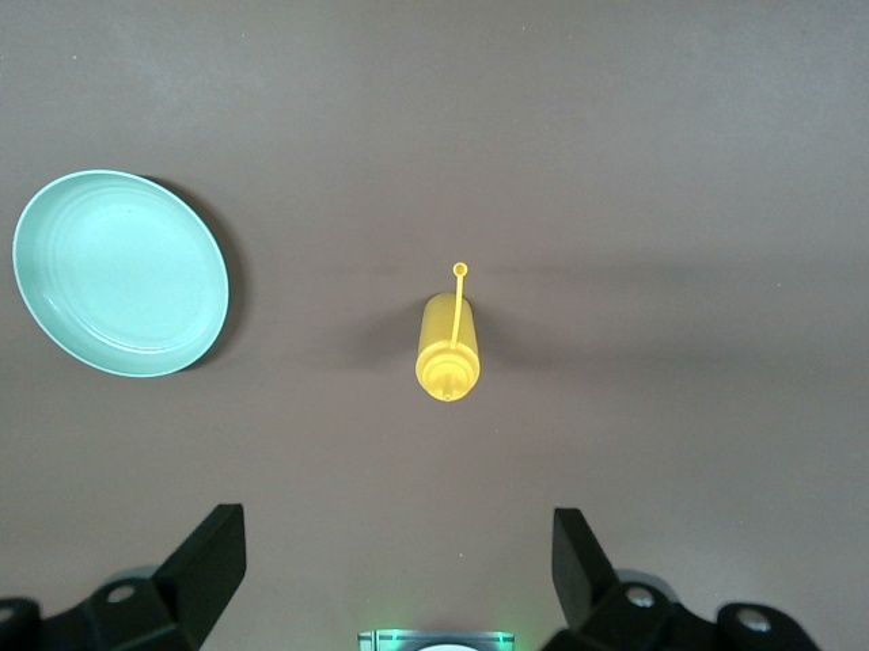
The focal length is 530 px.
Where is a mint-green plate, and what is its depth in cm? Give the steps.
Position in the image: (118, 265)
Endpoints: (39, 192), (201, 354)
Size in pixels = sqrt((201 - 39)^2 + (354 - 192)^2) = 229 px
Real size: about 20.0 cm
Distance from the camera = focal length * real size / size in pixels = 530 * 20.0 / 229 = 46.3 cm
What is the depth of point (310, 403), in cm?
55.4
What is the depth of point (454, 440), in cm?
56.6
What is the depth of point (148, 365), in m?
0.52
